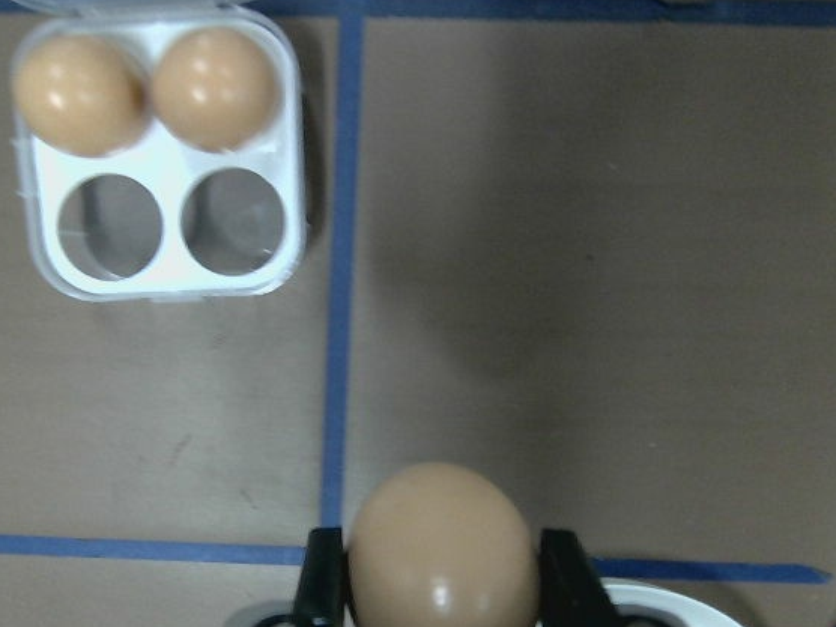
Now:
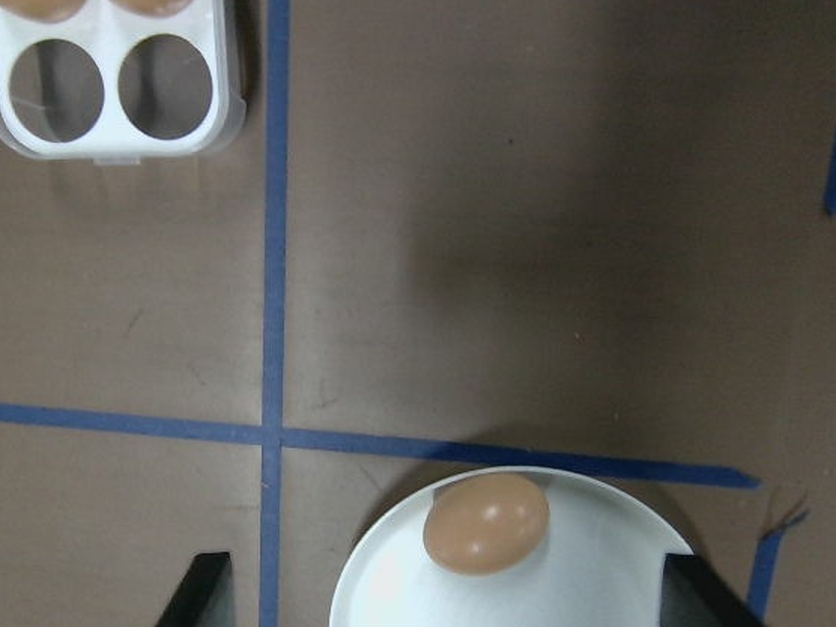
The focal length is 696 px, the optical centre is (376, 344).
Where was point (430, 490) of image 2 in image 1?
hidden
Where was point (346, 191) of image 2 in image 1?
[413, 310]
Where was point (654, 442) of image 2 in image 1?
[724, 547]
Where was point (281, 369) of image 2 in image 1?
[344, 490]
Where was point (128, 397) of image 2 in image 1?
[176, 526]
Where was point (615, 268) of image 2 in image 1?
[689, 381]
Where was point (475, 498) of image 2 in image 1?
hidden
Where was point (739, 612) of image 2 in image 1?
on the gripper
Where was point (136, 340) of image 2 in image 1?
[184, 467]
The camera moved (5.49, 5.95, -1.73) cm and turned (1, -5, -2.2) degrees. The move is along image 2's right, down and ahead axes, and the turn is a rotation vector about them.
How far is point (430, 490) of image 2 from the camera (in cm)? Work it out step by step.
In image 1: hidden, so can't triangulate
Estimated depth ≈ 31.5 cm
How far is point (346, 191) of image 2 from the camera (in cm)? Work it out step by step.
In image 1: (413, 310)
Lens distortion: small
With the camera's turn undone = (413, 310) rotated by (-1, 5, 2.2) degrees = (475, 325)
Parallax in y = 325 - 191 = 134 px
Pixels from centre = 325 - 344 = -19 px
Depth = (focal length · move down - pixels from centre · move ahead) / parallax = (696 · 5.95 - (-19) · (-1.73)) / 134 = (4141.2 - 32.87) / 134 = 4108.33 / 134 = 30.7 cm
